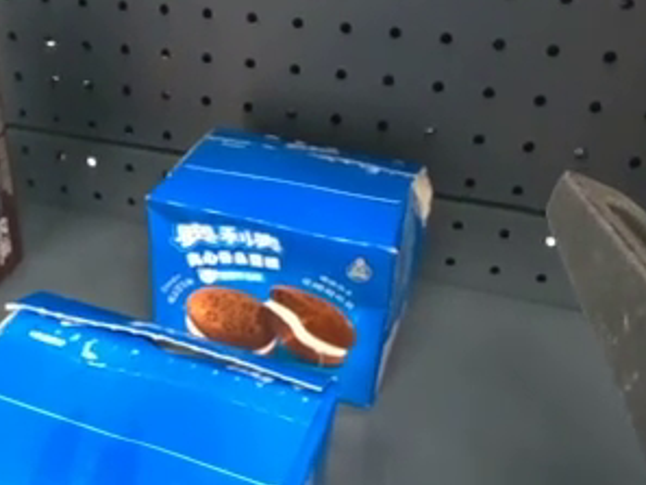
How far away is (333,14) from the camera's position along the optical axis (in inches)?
14.06

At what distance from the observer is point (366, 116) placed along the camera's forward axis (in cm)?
38.3

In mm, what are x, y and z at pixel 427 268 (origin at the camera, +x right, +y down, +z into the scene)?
(58, 15, 419)

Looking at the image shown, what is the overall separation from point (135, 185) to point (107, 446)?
272mm

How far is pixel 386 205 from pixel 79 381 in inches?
6.10

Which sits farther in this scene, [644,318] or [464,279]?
[464,279]

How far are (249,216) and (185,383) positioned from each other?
0.365 feet

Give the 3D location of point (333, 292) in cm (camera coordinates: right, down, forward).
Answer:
(0.4, 2.1, 30.2)

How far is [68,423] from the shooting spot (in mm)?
181

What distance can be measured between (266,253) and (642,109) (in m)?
0.193

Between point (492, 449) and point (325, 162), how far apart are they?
5.76 inches

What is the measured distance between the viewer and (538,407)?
348 mm

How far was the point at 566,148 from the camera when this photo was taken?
0.374 m

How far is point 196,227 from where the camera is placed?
0.301 meters

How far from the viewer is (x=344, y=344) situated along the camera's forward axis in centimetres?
31.6

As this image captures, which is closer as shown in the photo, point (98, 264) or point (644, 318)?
point (644, 318)

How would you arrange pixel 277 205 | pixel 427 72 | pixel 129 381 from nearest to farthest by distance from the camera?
pixel 129 381, pixel 277 205, pixel 427 72

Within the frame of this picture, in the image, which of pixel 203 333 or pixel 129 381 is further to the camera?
pixel 203 333

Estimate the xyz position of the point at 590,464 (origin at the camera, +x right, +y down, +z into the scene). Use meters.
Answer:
(0.113, 0.095, 0.324)

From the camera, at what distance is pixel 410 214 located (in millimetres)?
310

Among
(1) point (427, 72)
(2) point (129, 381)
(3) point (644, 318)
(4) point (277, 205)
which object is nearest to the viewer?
(3) point (644, 318)

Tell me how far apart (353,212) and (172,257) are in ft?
0.272

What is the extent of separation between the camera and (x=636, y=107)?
1.172ft
